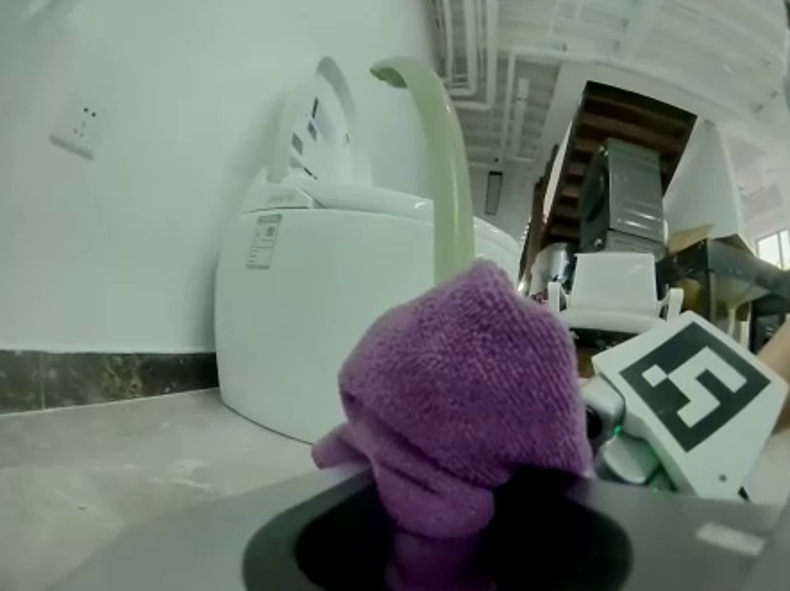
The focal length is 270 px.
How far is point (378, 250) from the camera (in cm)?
41.9
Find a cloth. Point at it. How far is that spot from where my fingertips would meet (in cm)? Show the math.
Where the fingertips would meet: pixel (442, 448), depth ≈ 11.0 cm
Cloth: pixel (460, 391), depth ≈ 7.9 cm
Forward = object depth - fingertip depth = 7.9 - 11.0 = -3.1 cm
Right of the fingertips ≈ 0.3 cm
Down from the fingertips ≈ -3.3 cm
Distance = √(forward² + right² + down²) = √((-3.1)² + 0.3² + (-3.3)²) = 4.5 cm
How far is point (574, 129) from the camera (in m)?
2.215
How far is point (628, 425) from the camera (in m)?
0.105
